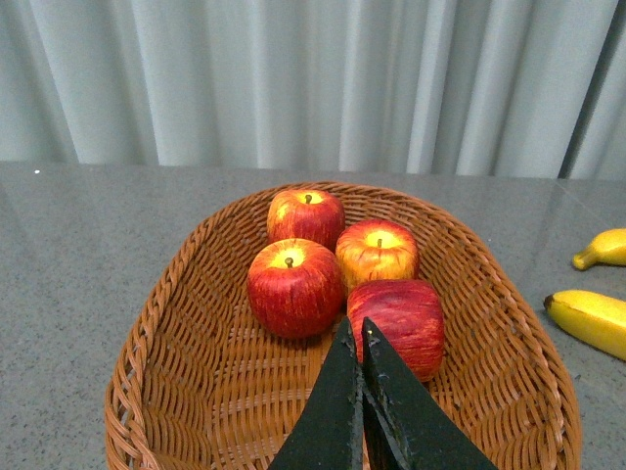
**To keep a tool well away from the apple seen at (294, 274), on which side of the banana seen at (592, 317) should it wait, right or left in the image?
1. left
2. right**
2.

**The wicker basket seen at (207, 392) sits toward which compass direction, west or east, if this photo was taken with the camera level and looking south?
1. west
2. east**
2.

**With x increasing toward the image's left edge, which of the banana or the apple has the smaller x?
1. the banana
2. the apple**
1.

